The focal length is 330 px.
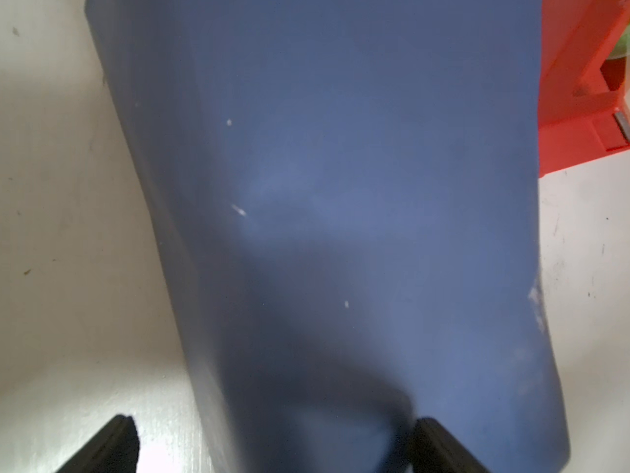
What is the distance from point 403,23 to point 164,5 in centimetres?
6.0

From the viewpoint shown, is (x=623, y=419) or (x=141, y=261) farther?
(x=623, y=419)

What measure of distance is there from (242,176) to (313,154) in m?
0.017

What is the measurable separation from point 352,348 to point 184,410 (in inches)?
3.44

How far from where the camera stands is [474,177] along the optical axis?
111mm

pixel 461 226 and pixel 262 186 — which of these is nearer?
pixel 262 186

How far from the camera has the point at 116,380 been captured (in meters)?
0.114

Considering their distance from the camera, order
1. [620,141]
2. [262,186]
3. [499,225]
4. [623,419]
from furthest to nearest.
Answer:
[623,419], [620,141], [499,225], [262,186]

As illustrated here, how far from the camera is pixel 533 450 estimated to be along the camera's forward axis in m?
0.137

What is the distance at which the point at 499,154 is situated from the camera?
0.118 metres

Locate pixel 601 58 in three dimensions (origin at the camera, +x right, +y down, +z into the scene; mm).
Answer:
(195, -114, 256)

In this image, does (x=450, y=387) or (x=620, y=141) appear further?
(x=620, y=141)

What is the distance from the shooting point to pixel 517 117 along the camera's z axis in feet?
0.403

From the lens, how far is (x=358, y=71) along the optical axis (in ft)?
0.271

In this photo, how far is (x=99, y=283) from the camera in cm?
11.2

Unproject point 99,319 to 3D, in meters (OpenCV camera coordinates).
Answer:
(-0.081, 0.029, 0.112)

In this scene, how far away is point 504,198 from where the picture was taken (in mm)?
121

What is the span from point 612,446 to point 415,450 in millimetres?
488

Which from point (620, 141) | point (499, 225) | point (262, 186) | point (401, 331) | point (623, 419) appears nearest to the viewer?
point (262, 186)

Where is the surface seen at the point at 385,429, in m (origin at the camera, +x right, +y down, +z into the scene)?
(0.019, 0.051, 0.093)

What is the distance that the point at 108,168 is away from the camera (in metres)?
0.116

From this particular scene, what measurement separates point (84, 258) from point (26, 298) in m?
0.022

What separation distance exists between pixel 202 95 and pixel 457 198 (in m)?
0.079
